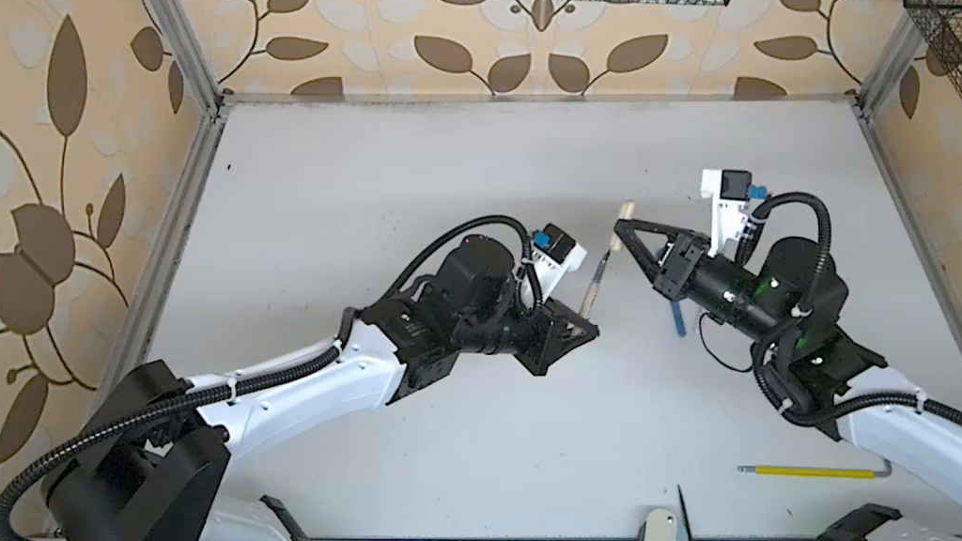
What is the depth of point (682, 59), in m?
1.193
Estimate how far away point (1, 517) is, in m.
0.406
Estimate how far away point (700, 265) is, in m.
0.694
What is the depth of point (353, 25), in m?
1.136
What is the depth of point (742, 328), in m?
0.670
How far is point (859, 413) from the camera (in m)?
0.567
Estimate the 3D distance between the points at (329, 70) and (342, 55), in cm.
4.3
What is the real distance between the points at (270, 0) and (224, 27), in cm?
10.2
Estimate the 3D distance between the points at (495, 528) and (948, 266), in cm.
79.3
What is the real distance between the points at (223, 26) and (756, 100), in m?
0.931
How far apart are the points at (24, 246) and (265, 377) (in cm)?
47.8
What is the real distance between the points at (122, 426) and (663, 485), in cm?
62.6
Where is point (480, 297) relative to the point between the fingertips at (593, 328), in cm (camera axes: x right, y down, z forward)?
-12.5, -6.1, -13.8
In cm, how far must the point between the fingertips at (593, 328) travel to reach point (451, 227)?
19.8
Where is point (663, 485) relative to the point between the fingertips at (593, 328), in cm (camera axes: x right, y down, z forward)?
8.9, 19.5, 3.6
